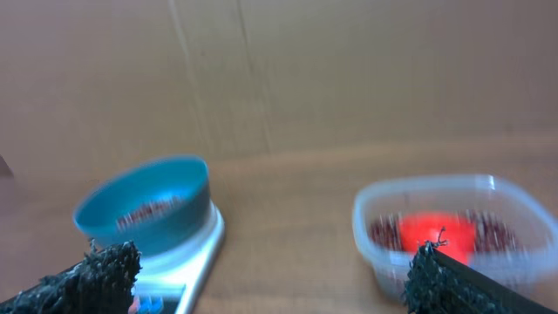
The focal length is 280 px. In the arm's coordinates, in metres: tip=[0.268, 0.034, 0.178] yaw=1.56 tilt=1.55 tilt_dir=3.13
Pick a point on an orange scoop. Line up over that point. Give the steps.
Orange scoop: pixel (421, 226)
Going straight down, the gripper lands: below the image
Offset right in the image ≈ 0.123 m
Offset up in the image ≈ 0.159 m
Image right, in the arm's axes = (cos(yaw), sin(yaw)) = (cos(1.56), sin(1.56)) = (0.011, 1.000)
Image up, in the arm's axes = (-sin(yaw), cos(yaw)) = (-1.000, 0.011)
Move = offset right · image right + offset up · image up = 0.123 · (0.011, 1.000) + 0.159 · (-1.000, 0.011) = (-0.158, 0.125) m
Target = tip + move = (0.268, 0.034) + (-0.158, 0.125) = (0.110, 0.159) m
Distance to move = √((-0.158)² + 0.125²) = 0.201 m
Already lined up (within 0.02 m)? 0.201 ≥ 0.02, so no
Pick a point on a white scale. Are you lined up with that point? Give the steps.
White scale: pixel (171, 277)
Going straight down, the gripper lands: below the image
Offset right in the image ≈ -0.156 m
Offset up in the image ≈ 0.162 m
Image right, in the arm's axes = (cos(yaw), sin(yaw)) = (cos(1.56), sin(1.56)) = (0.011, 1.000)
Image up, in the arm's axes = (-sin(yaw), cos(yaw)) = (-1.000, 0.011)
Move = offset right · image right + offset up · image up = -0.156 · (0.011, 1.000) + 0.162 · (-1.000, 0.011) = (-0.164, -0.154) m
Target = tip + move = (0.268, 0.034) + (-0.164, -0.154) = (0.104, -0.120) m
Distance to move = √((-0.164)² + (-0.154)²) = 0.225 m
Lined up (within 0.02 m)? 0.225 ≥ 0.02, so no
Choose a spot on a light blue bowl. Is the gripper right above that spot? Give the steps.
Light blue bowl: pixel (171, 177)
Going straight down, the gripper lands: below the image
Offset right in the image ≈ -0.191 m
Offset up in the image ≈ 0.314 m
Image right, in the arm's axes = (cos(yaw), sin(yaw)) = (cos(1.56), sin(1.56)) = (0.011, 1.000)
Image up, in the arm's axes = (-sin(yaw), cos(yaw)) = (-1.000, 0.011)
Move = offset right · image right + offset up · image up = -0.191 · (0.011, 1.000) + 0.314 · (-1.000, 0.011) = (-0.316, -0.188) m
Target = tip + move = (0.268, 0.034) + (-0.316, -0.188) = (-0.048, -0.154) m
Distance to move = √((-0.316)² + (-0.188)²) = 0.368 m
Lined up (within 0.02 m)? 0.368 ≥ 0.02, so no
